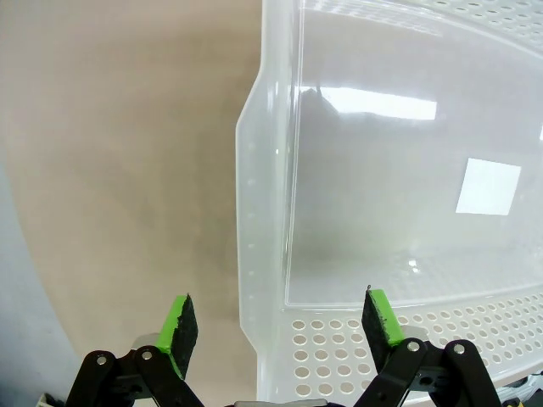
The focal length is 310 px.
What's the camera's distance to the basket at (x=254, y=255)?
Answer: Roughly 0.092 m.
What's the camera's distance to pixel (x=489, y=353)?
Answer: Roughly 0.152 m.
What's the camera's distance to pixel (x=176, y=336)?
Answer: Roughly 0.108 m.
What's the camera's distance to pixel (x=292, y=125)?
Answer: Roughly 0.147 m.
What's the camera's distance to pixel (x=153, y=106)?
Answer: Roughly 0.143 m.
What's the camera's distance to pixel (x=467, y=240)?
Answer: Roughly 0.176 m.
